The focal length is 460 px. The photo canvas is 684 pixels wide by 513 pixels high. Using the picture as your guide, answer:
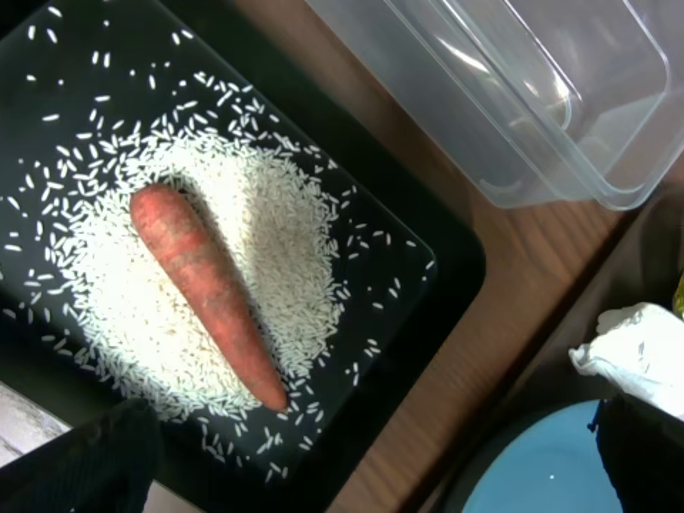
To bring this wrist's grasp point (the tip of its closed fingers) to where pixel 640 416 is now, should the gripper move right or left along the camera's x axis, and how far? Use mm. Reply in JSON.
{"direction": "right", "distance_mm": 48}

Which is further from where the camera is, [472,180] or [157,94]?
[472,180]

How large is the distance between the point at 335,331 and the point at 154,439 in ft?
0.560

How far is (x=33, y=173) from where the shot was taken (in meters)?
0.232

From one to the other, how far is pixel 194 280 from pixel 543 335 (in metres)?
0.226

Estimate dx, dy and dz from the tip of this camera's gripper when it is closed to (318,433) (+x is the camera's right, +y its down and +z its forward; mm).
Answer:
(-19, 65, 164)

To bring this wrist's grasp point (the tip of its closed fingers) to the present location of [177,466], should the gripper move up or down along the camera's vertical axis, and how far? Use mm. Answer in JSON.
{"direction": "down", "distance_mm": 67}

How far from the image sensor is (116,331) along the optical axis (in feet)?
0.774

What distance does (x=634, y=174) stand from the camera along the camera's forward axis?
21.9 cm

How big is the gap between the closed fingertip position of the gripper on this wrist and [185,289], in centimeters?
15.6

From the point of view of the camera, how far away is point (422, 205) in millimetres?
256

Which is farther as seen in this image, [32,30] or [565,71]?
[565,71]

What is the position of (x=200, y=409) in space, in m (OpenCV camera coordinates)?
(-0.073, 0.079, 0.245)

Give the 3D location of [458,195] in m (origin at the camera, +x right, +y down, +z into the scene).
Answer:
(0.075, -0.039, 0.294)

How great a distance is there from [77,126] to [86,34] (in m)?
0.047

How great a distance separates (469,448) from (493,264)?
4.59 inches

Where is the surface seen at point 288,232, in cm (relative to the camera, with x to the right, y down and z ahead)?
(-2.9, -1.3, 25.7)

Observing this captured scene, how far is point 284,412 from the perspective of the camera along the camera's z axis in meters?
0.246

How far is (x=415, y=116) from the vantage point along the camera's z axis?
28.1 centimetres

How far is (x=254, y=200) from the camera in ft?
0.833

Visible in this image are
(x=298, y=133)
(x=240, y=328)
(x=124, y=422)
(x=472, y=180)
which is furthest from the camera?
(x=472, y=180)

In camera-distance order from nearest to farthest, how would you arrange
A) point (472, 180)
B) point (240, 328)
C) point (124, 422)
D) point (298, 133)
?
point (124, 422), point (240, 328), point (298, 133), point (472, 180)

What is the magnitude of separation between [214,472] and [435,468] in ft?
0.428

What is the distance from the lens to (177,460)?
0.755 ft

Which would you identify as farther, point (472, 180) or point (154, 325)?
point (472, 180)

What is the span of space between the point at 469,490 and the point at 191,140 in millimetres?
236

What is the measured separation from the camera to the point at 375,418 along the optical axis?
0.789 feet
